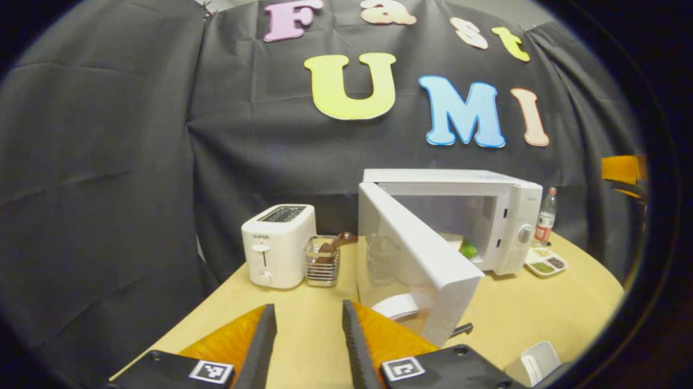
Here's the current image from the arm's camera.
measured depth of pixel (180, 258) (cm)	63.3
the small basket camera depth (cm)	50.5
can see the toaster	true
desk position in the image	(311, 361)
